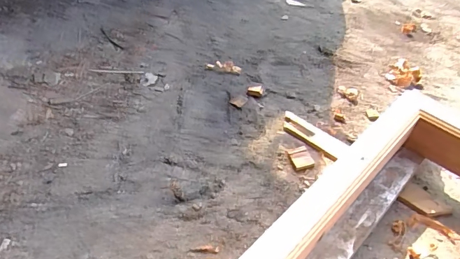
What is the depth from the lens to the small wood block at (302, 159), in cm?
91.5
